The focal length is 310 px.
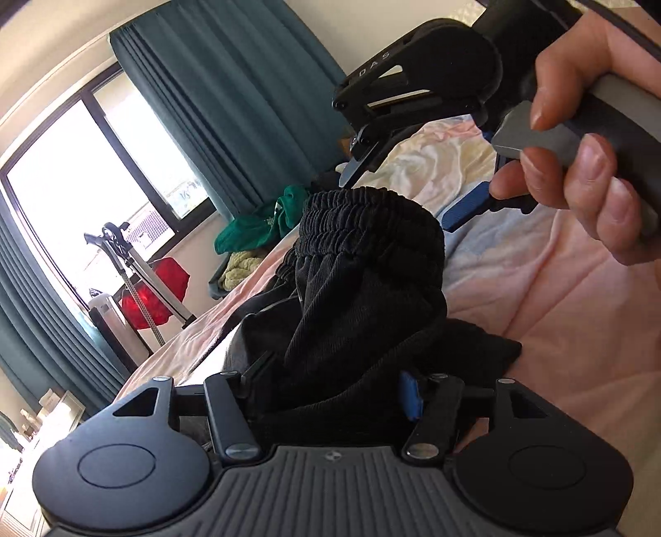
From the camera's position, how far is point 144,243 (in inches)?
66.26

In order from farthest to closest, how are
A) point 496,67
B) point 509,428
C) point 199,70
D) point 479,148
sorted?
point 199,70, point 479,148, point 496,67, point 509,428

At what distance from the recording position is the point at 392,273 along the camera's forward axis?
0.449 ft

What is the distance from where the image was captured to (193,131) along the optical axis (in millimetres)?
1487

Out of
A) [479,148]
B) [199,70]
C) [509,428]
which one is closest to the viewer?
[509,428]

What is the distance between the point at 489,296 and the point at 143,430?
0.771 feet

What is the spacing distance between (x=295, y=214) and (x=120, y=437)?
1422mm

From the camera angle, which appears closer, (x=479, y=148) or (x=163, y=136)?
(x=479, y=148)

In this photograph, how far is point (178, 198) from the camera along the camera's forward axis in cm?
170.8

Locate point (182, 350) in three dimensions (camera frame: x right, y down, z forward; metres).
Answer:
(-0.305, 0.125, 0.561)

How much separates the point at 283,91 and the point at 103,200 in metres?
1.38

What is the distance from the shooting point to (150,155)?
1.57 m

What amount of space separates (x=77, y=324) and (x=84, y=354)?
0.18 m

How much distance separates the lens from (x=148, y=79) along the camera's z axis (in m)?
1.29

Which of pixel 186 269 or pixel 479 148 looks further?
pixel 186 269

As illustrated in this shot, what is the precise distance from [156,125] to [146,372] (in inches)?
68.11

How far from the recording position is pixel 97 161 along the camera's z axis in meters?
1.45

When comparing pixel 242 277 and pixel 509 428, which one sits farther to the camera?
pixel 242 277

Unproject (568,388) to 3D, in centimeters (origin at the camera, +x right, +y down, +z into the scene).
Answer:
(12.5, 5.3, 12.4)

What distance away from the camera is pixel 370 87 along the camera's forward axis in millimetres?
129

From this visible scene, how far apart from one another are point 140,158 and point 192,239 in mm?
668

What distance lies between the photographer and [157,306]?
4.030 ft

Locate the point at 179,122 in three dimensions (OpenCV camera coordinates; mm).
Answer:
(-898, -960, 1437)
